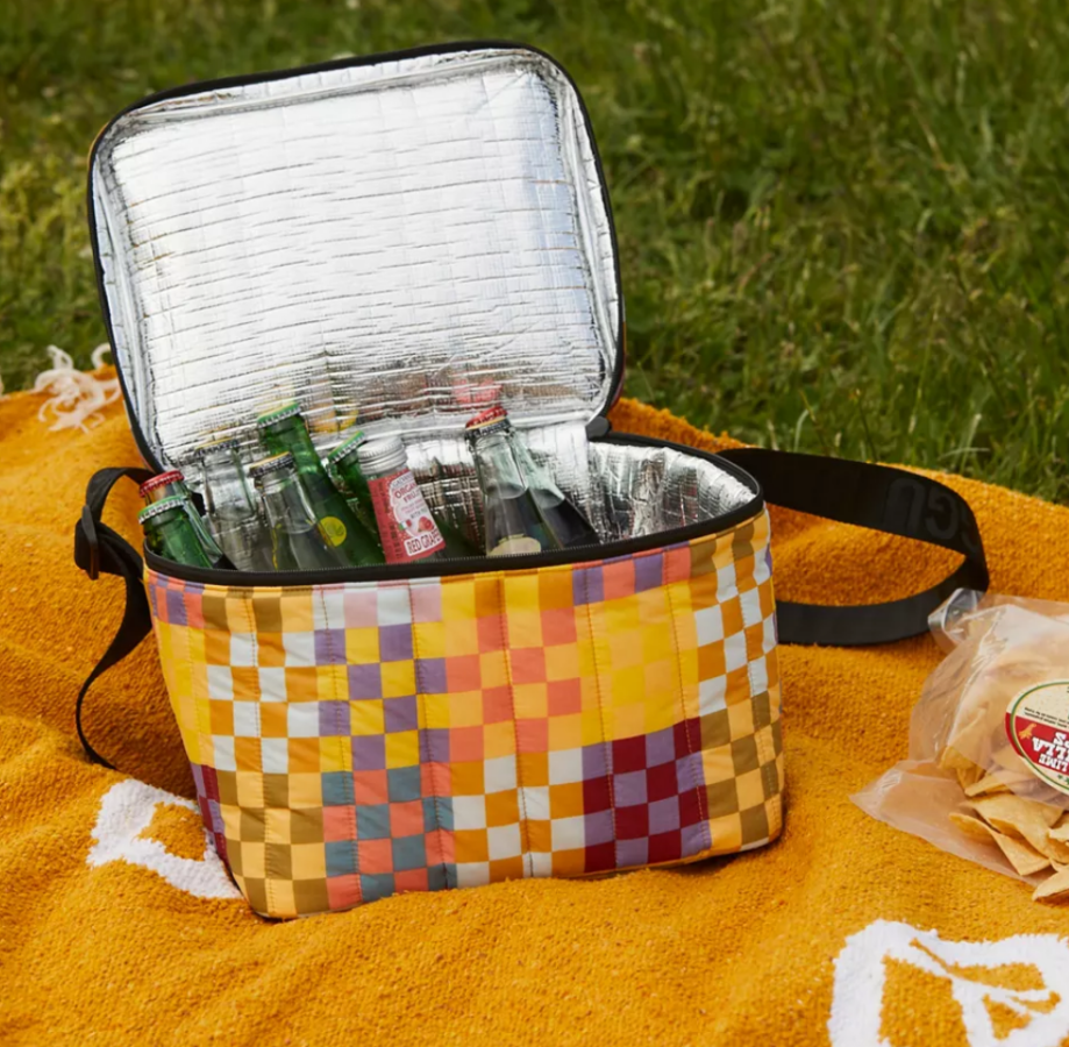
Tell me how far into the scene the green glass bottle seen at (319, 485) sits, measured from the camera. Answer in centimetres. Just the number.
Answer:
112.9
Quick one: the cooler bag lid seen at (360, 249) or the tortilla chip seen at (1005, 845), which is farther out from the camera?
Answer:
cooler bag lid
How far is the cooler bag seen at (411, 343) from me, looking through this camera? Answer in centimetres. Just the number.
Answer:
121.5
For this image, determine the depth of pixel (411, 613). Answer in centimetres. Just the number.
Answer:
99.1
